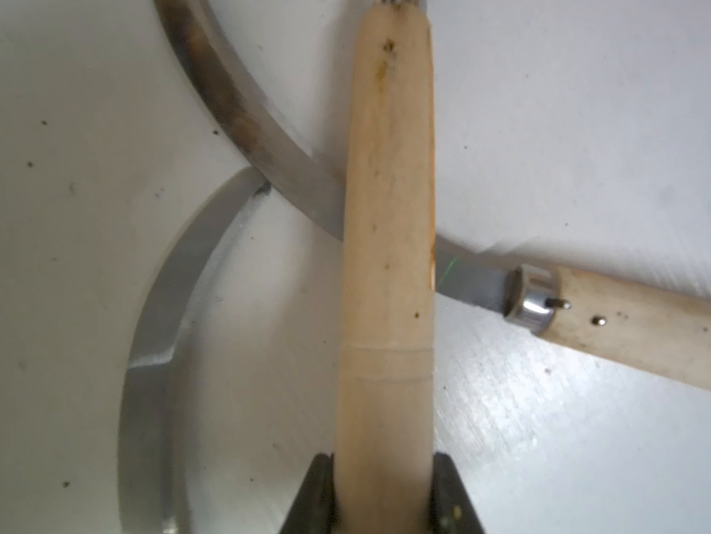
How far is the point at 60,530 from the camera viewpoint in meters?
0.120

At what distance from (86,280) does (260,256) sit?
0.055 meters

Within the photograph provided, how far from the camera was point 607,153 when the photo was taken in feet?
0.339

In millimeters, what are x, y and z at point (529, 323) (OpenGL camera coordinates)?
(49, -15, -94)

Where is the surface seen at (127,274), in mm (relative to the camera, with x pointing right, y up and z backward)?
(-70, -2, -116)

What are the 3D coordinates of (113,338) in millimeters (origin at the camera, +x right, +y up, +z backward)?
(-75, -21, -117)

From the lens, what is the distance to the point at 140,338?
0.378 ft

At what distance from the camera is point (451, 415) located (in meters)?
0.110

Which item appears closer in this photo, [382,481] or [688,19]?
[382,481]

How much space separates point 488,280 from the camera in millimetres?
102

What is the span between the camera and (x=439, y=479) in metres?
0.074

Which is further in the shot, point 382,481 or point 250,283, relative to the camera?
point 250,283

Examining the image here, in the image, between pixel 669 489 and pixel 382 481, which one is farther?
pixel 669 489

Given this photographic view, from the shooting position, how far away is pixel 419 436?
2.91 inches

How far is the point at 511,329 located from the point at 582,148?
0.057 m

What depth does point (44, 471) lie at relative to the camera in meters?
0.120

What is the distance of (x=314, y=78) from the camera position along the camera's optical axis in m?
0.109

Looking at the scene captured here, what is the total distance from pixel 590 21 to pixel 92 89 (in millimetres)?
153

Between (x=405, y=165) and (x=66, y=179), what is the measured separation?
4.14 inches

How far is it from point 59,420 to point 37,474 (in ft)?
0.060

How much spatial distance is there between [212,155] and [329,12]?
0.054 meters
